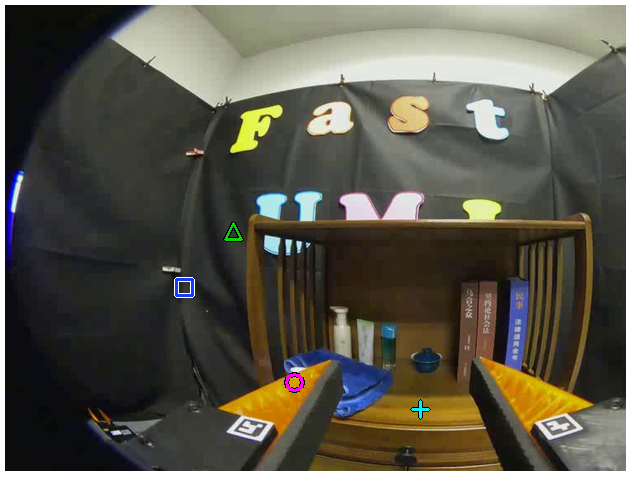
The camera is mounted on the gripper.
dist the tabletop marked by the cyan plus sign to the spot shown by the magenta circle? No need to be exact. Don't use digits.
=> Forty-three centimetres
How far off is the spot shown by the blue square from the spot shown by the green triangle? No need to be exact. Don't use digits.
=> Forty-five centimetres
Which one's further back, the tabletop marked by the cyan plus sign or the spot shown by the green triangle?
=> The spot shown by the green triangle
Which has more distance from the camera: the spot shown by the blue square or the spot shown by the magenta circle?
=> The spot shown by the blue square
